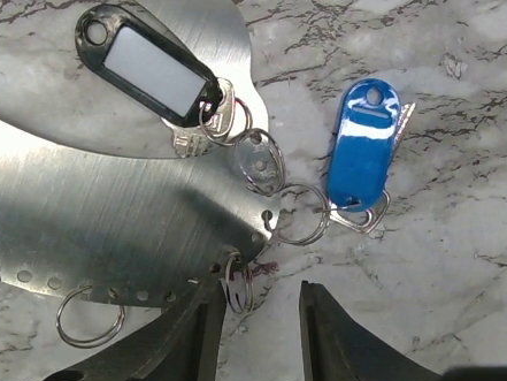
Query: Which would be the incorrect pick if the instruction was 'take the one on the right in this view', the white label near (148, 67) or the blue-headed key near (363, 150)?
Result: The white label
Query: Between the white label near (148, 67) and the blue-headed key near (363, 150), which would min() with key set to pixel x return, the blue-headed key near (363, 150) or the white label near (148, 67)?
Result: The white label
